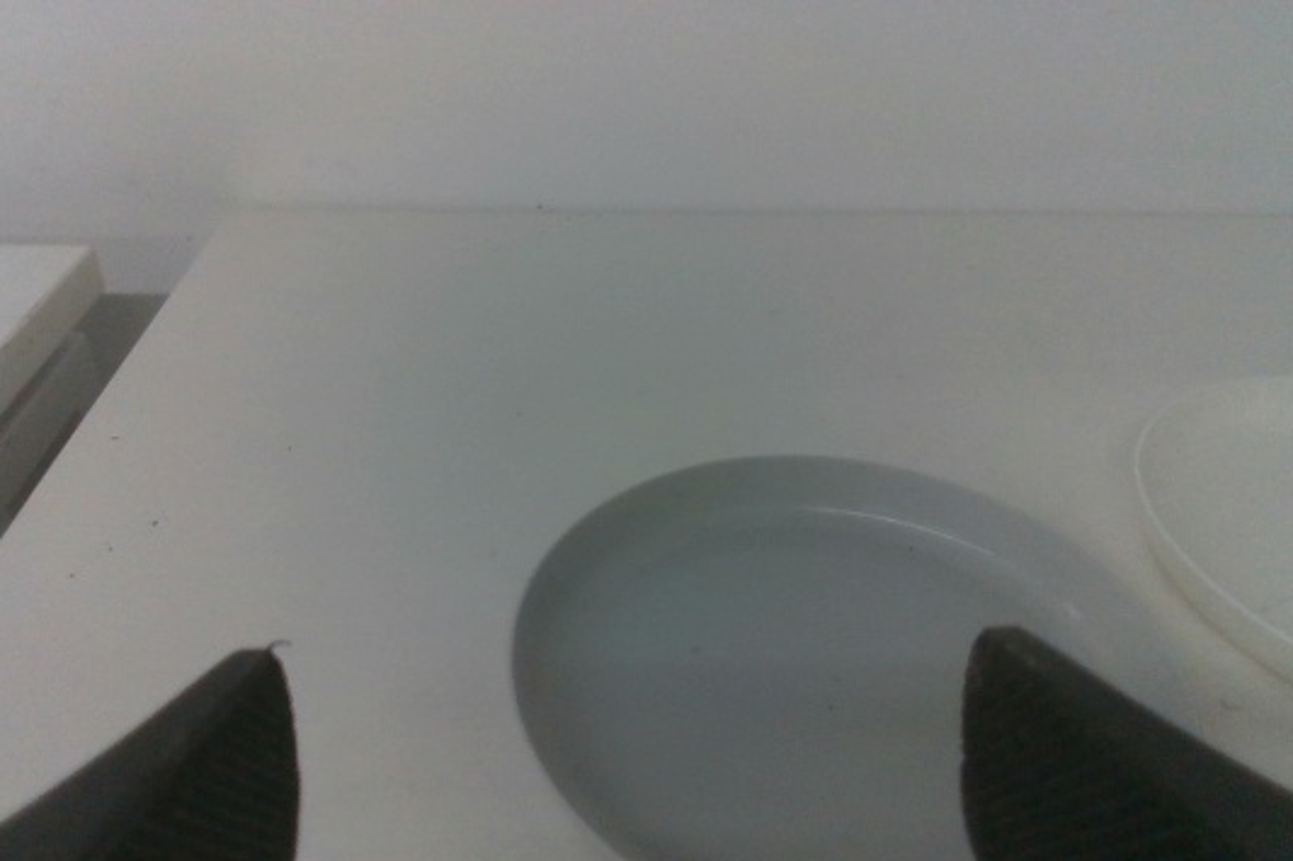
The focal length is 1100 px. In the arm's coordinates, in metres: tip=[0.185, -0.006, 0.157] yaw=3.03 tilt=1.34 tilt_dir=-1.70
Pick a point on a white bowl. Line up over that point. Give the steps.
White bowl: at (1274, 534)
Going straight down, the gripper lands: below the picture
Offset right in the picture ≈ 0.230 m
Offset up in the picture ≈ 0.199 m
Picture right, in the arm's axes = (cos(yaw), sin(yaw)) = (cos(3.03), sin(3.03)) = (-0.994, 0.111)
Picture up, in the arm's axes = (-sin(yaw), cos(yaw)) = (-0.111, -0.994)
Move = offset right · picture right + offset up · picture up = 0.230 · (-0.994, 0.111) + 0.199 · (-0.111, -0.994) = (-0.251, -0.172) m
New position = tip + move = (0.185, -0.006) + (-0.251, -0.172) = (-0.066, -0.178) m
Distance to move = √((-0.251)² + (-0.172)²) = 0.304 m
Lined up already (within 0.02 m)? 0.304 ≥ 0.02, so no
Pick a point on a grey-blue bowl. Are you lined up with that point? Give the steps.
Grey-blue bowl: at (813, 634)
Going straight down, the gripper lands: below the picture
Offset right in the picture ≈ 0.066 m
Offset up in the picture ≈ 0.155 m
Picture right, in the arm's axes = (cos(yaw), sin(yaw)) = (cos(3.03), sin(3.03)) = (-0.994, 0.111)
Picture up, in the arm's axes = (-sin(yaw), cos(yaw)) = (-0.111, -0.994)
Move = offset right · picture right + offset up · picture up = 0.066 · (-0.994, 0.111) + 0.155 · (-0.111, -0.994) = (-0.083, -0.147) m
New position = tip + move = (0.185, -0.006) + (-0.083, -0.147) = (0.102, -0.153) m
Distance to move = √((-0.083)² + (-0.147)²) = 0.169 m
Lined up (within 0.02 m)? 0.169 ≥ 0.02, so no
